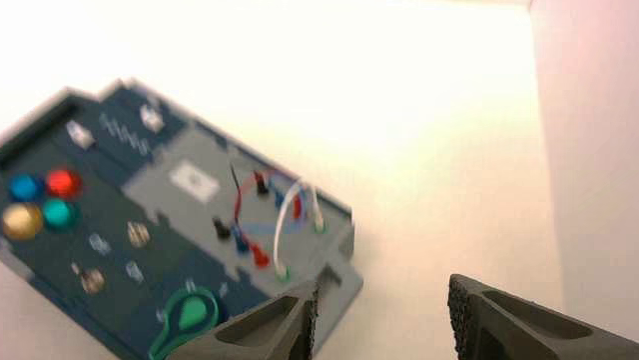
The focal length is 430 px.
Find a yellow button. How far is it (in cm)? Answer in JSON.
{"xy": [21, 222], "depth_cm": 38.7}
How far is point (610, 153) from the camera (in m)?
0.415
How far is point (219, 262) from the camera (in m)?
0.385
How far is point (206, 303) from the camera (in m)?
0.347
